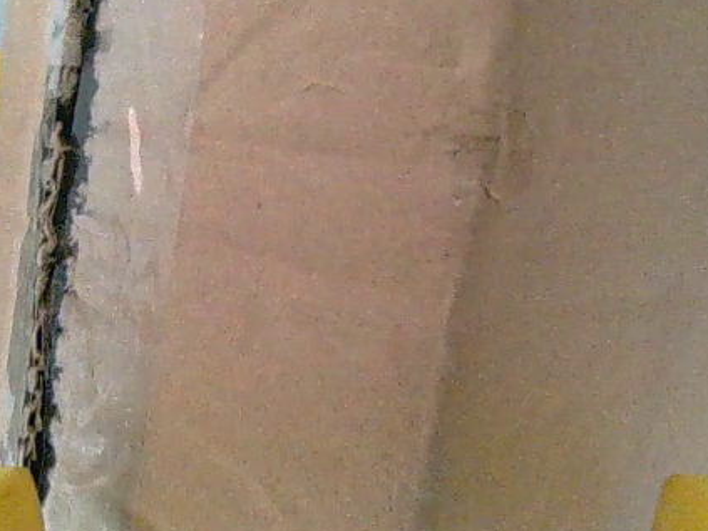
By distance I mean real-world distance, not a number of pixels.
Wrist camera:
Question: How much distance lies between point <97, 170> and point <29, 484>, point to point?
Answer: roughly 1.9 in

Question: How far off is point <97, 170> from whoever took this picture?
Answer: roughly 4.2 in

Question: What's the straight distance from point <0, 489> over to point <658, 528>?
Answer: roughly 3.6 in

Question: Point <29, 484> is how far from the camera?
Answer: roughly 3.7 in

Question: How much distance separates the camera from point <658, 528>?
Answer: roughly 3.8 in

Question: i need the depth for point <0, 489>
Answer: roughly 3.4 in

